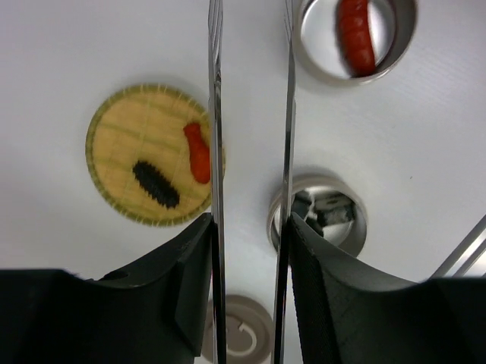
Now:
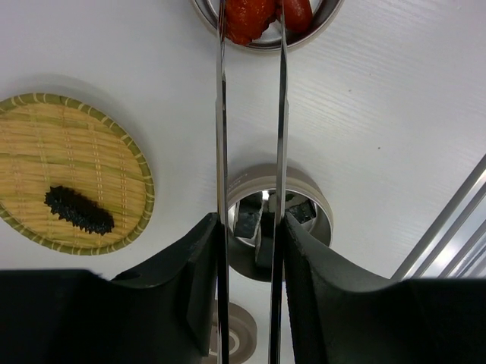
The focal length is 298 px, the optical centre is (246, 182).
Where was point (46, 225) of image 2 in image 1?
[122, 192]
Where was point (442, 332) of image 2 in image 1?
on the gripper
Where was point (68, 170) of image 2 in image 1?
[157, 149]
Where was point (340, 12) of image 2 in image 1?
[393, 70]
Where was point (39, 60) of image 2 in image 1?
[165, 64]
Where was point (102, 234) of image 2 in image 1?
[167, 209]
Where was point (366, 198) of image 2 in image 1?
[393, 220]
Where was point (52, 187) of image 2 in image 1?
[139, 161]
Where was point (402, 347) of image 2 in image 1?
on the gripper
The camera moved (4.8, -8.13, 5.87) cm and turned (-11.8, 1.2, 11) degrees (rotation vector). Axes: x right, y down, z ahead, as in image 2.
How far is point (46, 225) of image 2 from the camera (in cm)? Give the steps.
In image 1: (122, 192)
Lens distortion: small
With the camera's turn undone = (122, 192) rotated by (11.8, -1.2, -11) degrees = (112, 155)
Disparity in y = 155 − 225 = -70 px
Pixels from centre = 155 − 182 = -27 px
Depth = (focal length × move down − pixels from centre × move ahead) / disparity = (298 × (-8.13) − (-27) × 5.87) / (-70) = (-2422.74 − (-158.49)) / (-70) = -2264.25 / (-70) = 32.3 cm
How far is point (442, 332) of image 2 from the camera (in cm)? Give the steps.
In image 1: it moves with the camera, so can't triangulate
Depth by eye ≈ 3.0 cm
